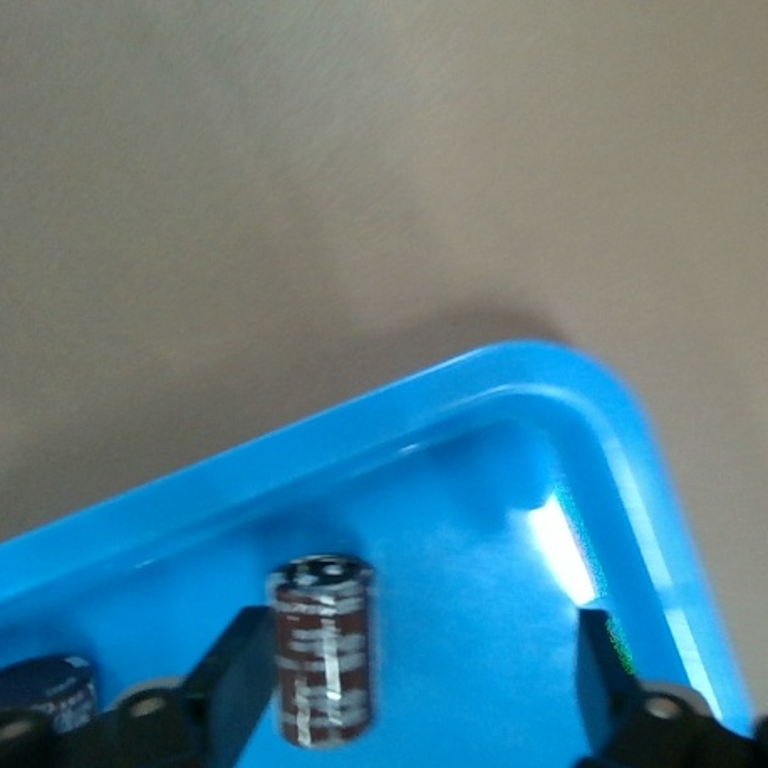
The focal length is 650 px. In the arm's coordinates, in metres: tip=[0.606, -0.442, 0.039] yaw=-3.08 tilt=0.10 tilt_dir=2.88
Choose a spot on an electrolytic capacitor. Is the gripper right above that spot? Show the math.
Electrolytic capacitor: at (324, 651)
Going straight down, the gripper lands at: (420, 596)
Gap right in the picture ≈ -0.025 m
Gap up in the picture ≈ -0.001 m
Picture right, in the arm's axes = (cos(yaw), sin(yaw)) = (cos(-3.08), sin(-3.08)) = (-0.998, -0.062)
Picture up, in the arm's axes = (-sin(yaw), cos(yaw)) = (0.062, -0.998)
Move = gap right · picture right + gap up · picture up = -0.025 · (-0.998, -0.062) + (-0.001) · (0.062, -0.998) = (0.025, 0.003) m
New position = tip + move = (0.606, -0.442) + (0.025, 0.003) = (0.631, -0.439) m
Length of the move = √(0.025² + 0.003²) = 0.025 m
Lined up (within 0.02 m)? 0.025 ≥ 0.02, so no
